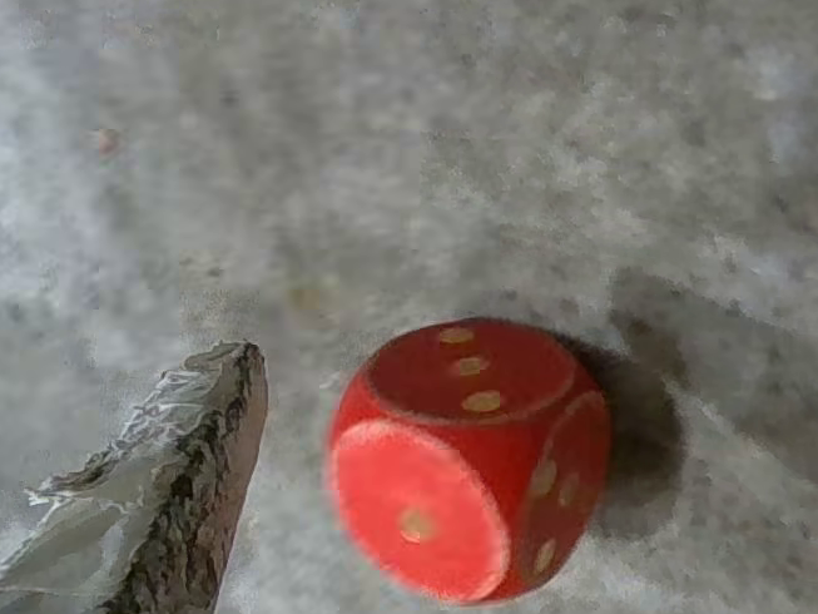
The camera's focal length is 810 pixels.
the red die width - 63mm
